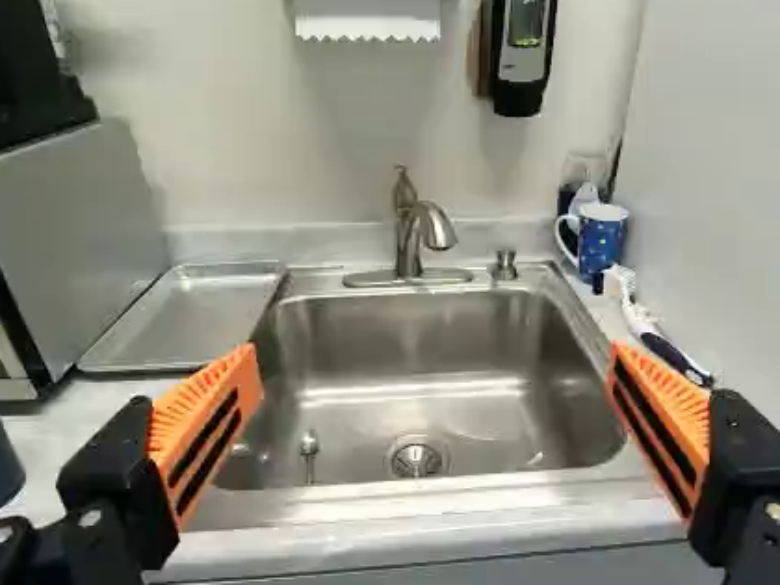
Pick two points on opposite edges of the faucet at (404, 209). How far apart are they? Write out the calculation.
Real size ≈ 22.7 cm
Edge pixels: (403, 165), (408, 282)
Apparent size = √((408 - 403)² + (282 - 165)²) = 117 px
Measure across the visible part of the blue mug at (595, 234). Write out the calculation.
Real size ≈ 11.8 cm
Edge pixels: (578, 210), (615, 261)
Apparent size = √((615 - 578)² + (261 - 210)²) = 63 px
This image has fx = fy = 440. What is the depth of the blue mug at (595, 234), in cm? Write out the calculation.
Distance = focal length × real size / apparent size = 440 × 11.8 / 63 = 82.4 cm
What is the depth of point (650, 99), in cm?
75.3
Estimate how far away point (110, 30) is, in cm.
76.0
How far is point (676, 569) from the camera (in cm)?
47.3
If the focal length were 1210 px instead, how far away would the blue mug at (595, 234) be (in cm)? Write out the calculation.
Distance = focal length × real size / apparent size = 1210 × 11.8 / 63 = 226.6 cm
